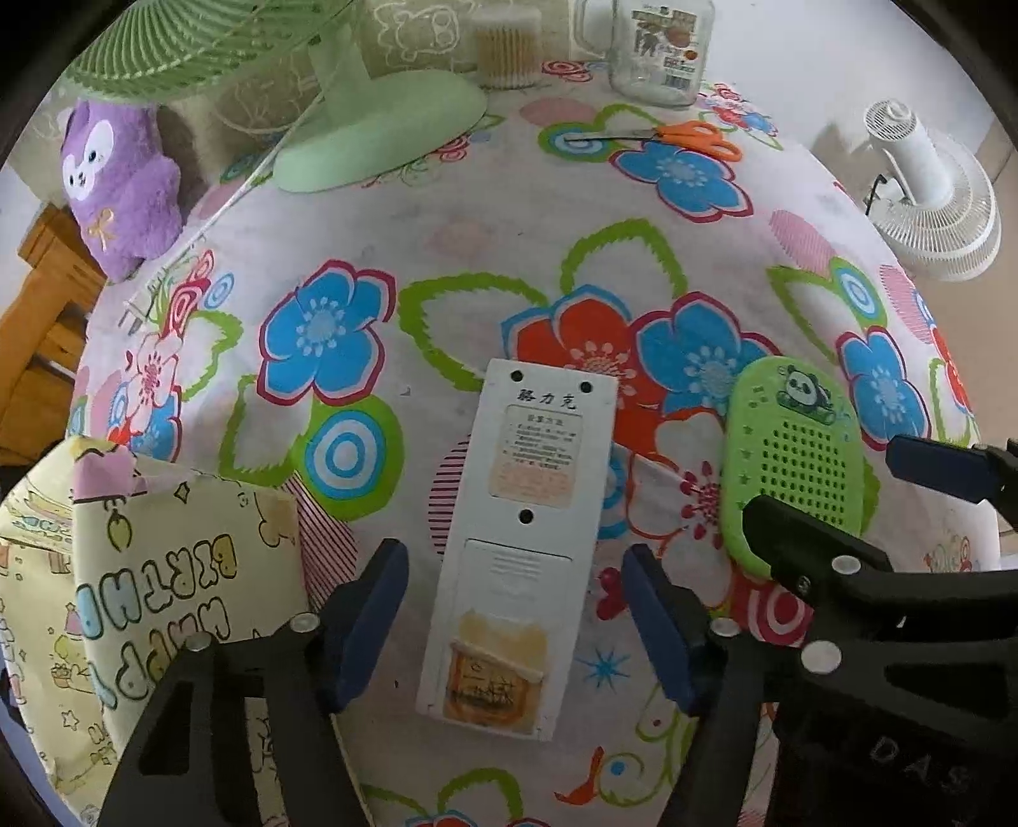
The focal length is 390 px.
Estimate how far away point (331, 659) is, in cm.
6.5
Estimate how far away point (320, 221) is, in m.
0.187
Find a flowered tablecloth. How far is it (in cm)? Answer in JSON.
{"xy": [331, 331], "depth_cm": 16.1}
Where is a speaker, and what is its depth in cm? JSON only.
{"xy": [790, 439], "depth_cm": 12.5}
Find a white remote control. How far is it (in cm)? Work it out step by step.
Location: (529, 484)
Opposite edges: (449, 533), (592, 562)
Apparent size = √((592 - 449)² + (562 - 533)²) = 146 px
Actual size ≈ 4.3 cm
Distance = focal length × actual size / apparent size = 390 × 4.3 / 146 = 11.5 cm
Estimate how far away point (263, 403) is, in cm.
15.4
